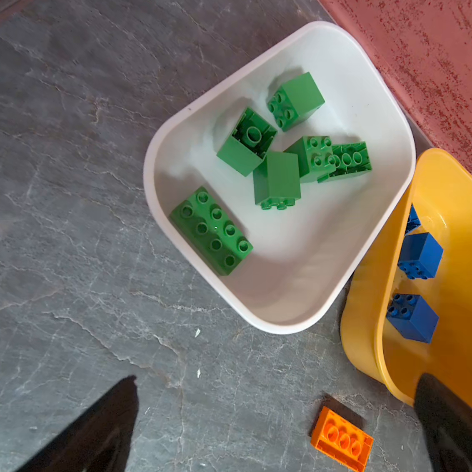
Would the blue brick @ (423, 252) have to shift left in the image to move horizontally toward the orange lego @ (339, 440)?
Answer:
yes
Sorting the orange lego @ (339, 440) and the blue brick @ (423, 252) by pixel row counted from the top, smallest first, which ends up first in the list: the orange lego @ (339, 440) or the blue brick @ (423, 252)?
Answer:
the blue brick
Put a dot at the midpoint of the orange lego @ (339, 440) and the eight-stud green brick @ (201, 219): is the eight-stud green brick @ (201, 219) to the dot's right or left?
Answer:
left
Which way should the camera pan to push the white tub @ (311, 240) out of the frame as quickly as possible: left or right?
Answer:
left
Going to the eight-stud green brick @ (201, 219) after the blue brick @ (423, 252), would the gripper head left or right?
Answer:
left
